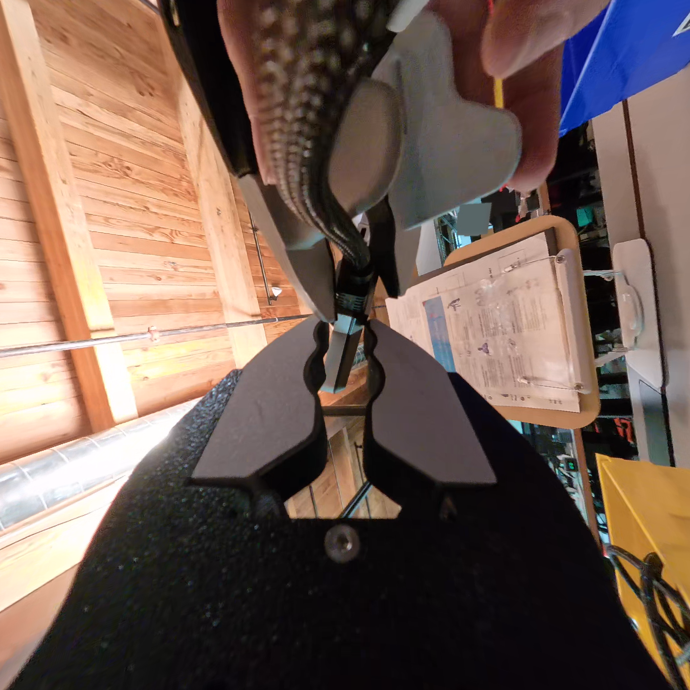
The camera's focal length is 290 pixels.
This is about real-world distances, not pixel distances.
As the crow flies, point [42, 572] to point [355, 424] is 392cm.
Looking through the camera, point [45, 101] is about 172cm away.
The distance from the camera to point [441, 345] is 65cm.
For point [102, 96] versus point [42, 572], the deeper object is point [102, 96].
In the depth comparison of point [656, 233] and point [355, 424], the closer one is point [656, 233].
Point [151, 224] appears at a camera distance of 249cm.
